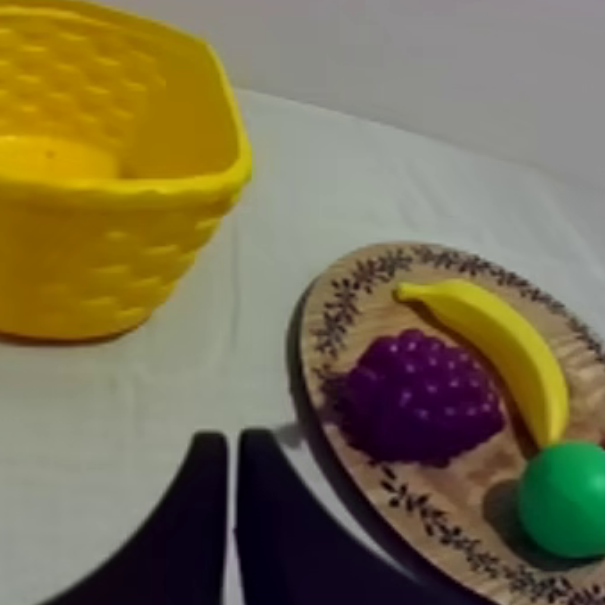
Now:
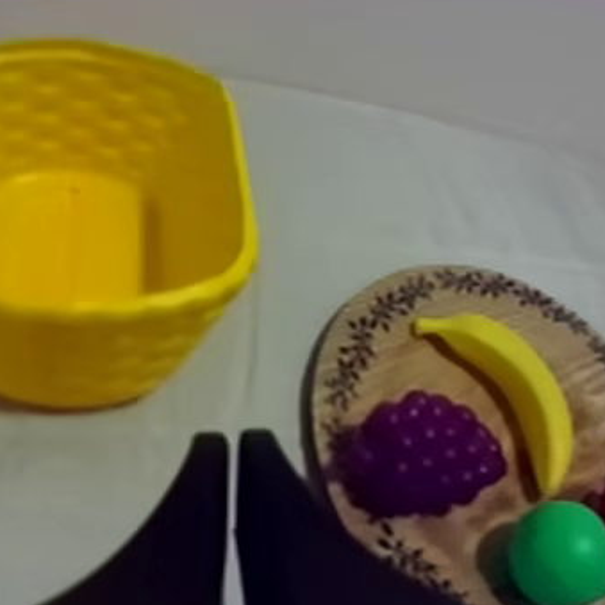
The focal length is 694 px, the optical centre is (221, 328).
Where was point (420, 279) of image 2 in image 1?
[398, 252]
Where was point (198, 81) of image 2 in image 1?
[183, 41]
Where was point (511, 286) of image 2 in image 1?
[487, 267]
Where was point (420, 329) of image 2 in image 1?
[403, 293]
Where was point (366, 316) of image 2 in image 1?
[348, 279]
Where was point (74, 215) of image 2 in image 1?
[50, 174]
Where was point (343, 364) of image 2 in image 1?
[329, 318]
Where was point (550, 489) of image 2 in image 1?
[550, 444]
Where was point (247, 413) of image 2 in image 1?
[232, 361]
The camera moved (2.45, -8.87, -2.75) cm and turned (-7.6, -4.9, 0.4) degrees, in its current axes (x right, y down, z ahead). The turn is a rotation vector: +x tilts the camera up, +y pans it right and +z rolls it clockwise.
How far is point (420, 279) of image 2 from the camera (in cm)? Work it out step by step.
Same point in image 1: (398, 252)
Lens distortion: too large to triangulate
Depth by eye ≈ 52.4 cm
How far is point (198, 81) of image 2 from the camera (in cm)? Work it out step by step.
Same point in image 1: (183, 41)
Lens distortion: too large to triangulate
Depth by eye ≈ 44.6 cm
